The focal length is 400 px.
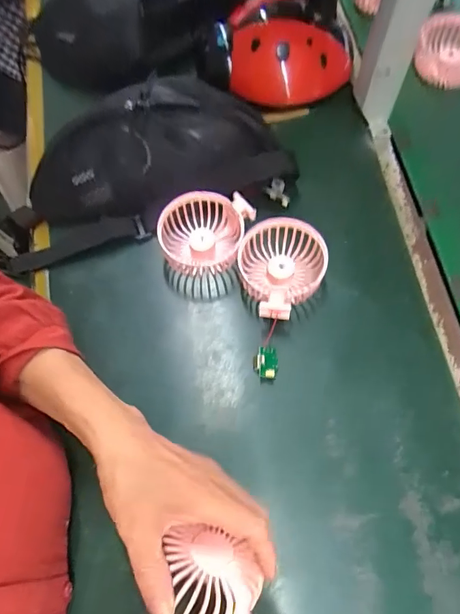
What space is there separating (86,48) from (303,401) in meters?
0.526

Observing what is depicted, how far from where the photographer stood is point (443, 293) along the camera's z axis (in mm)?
449

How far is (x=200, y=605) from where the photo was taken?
0.215m

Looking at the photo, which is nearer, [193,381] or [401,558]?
[401,558]

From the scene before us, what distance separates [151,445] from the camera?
0.265m

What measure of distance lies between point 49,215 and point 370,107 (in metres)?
0.412

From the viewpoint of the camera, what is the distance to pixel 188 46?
0.613 metres

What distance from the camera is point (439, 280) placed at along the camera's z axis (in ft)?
1.517

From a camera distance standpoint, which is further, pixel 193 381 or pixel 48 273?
pixel 48 273

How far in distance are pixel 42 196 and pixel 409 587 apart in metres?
0.544

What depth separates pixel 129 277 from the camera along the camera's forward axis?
0.471 meters

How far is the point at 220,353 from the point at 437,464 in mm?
234

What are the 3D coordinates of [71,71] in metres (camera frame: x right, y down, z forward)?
(-0.214, -0.286, 0.653)

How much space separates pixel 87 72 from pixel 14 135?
375 millimetres

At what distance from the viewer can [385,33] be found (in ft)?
1.676

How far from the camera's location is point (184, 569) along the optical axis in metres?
0.222

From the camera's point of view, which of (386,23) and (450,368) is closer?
(450,368)

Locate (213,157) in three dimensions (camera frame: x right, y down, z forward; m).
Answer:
(-0.018, -0.140, 0.495)

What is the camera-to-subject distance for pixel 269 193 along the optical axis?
50.2cm

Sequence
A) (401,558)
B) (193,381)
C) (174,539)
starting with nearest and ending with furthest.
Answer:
(174,539) < (401,558) < (193,381)

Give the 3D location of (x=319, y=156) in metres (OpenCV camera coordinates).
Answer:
(0.105, -0.155, 0.549)

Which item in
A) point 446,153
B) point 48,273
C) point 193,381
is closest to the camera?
point 193,381

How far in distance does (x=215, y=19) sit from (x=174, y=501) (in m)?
0.568
